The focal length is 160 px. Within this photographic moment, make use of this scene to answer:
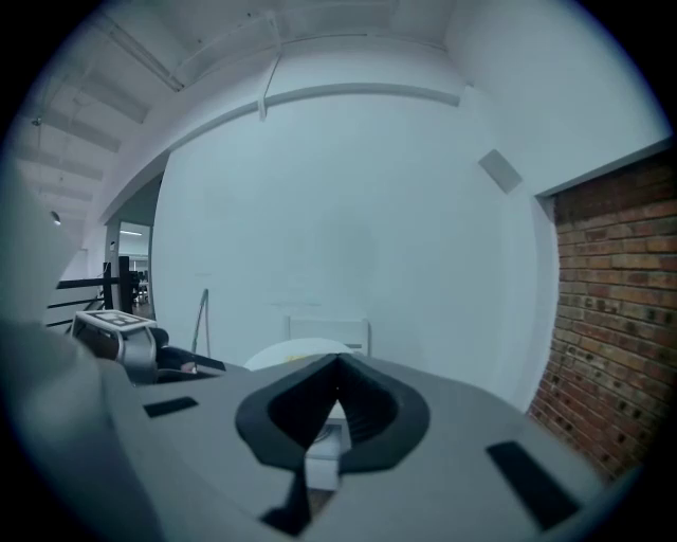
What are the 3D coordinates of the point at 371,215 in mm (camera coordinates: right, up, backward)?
(134, 242, -644)

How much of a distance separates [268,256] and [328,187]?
16.21 inches

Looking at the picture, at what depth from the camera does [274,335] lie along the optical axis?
0.694m

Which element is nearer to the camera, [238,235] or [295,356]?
[295,356]

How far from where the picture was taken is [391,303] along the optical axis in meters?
0.642

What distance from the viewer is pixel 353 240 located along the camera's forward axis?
65.3cm

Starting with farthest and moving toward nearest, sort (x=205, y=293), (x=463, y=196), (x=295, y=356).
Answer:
(x=205, y=293), (x=463, y=196), (x=295, y=356)

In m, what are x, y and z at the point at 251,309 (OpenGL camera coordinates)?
(-0.429, -0.177, -0.704)

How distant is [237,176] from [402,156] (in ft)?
2.797

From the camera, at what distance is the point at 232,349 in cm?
72.6

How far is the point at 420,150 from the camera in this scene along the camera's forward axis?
61.5cm

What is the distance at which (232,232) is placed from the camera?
27.87 inches

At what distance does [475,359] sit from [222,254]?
1.403 metres

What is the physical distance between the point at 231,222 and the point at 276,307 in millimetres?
495

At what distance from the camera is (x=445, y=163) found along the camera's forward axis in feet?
1.984

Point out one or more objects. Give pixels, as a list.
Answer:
- plate (287, 355)

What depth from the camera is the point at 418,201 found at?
0.624 meters
